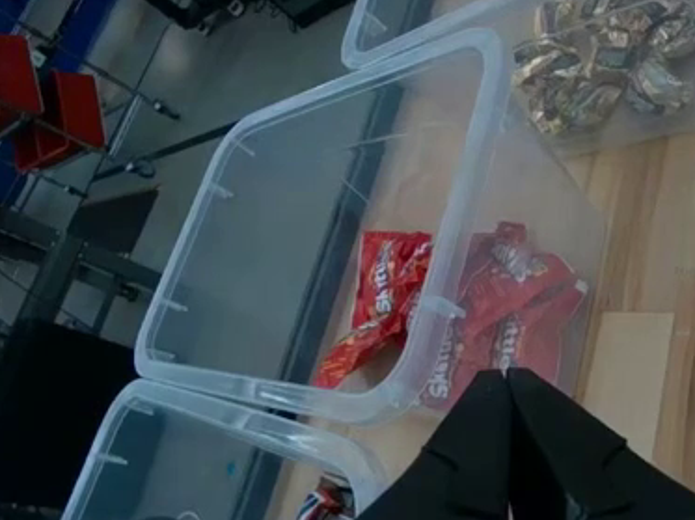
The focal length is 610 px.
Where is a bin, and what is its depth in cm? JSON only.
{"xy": [317, 155], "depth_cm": 44.8}
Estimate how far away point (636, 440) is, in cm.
30.7
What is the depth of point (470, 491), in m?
0.063
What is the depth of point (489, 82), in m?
0.273
